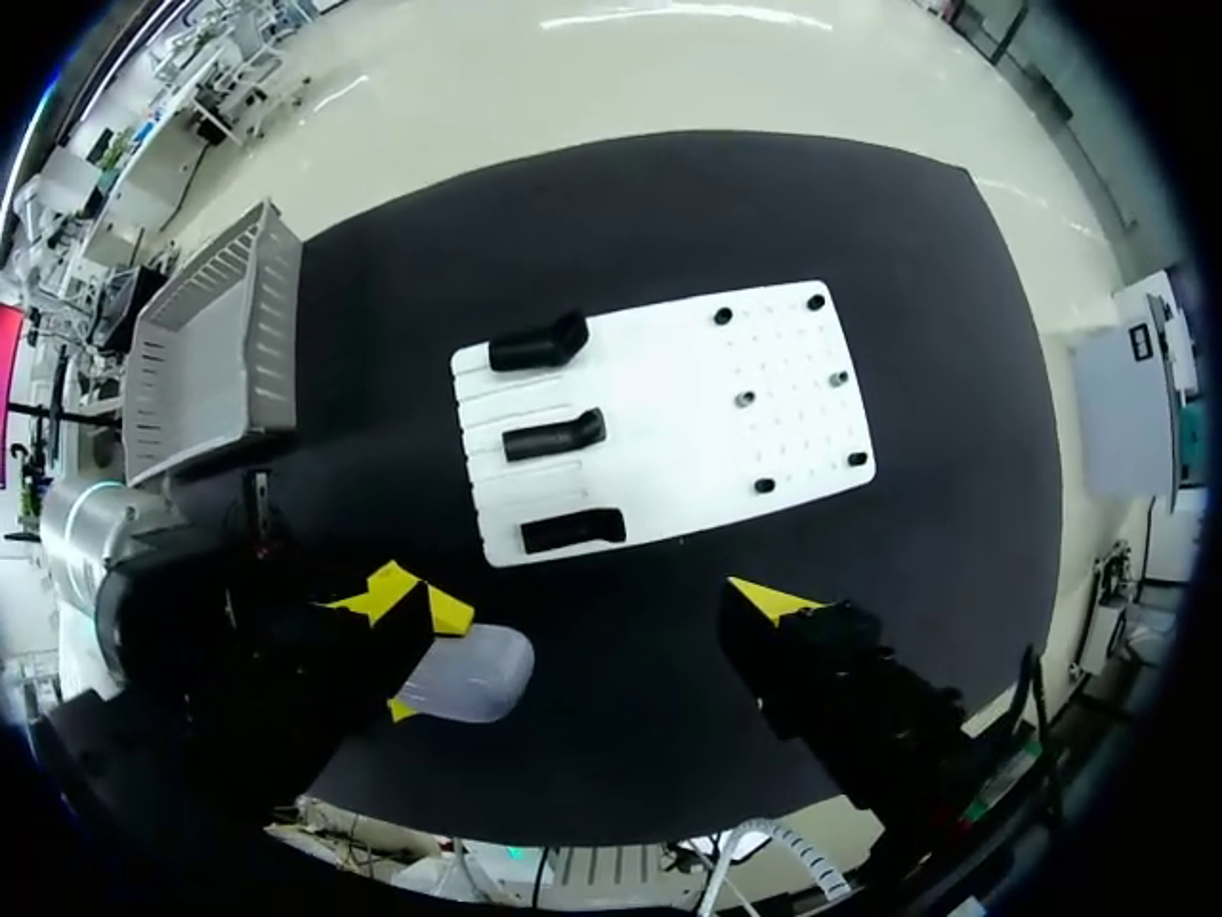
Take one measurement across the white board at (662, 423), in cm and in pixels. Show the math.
Physical size ≈ 16.1 cm
Endpoints: (637, 307), (686, 533)
Size in the image = √((686 - 637)² + (533 - 307)²) = 231 px
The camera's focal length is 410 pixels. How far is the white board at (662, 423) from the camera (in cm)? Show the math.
Distance from the camera = focal length × physical size / size in the image = 410 × 16.1 / 231 = 28.6 cm
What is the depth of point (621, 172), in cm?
29.1
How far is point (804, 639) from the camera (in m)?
0.070
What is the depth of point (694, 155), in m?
0.287
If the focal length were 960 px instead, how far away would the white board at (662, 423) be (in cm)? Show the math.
Distance from the camera = focal length × physical size / size in the image = 960 × 16.1 / 231 = 66.9 cm
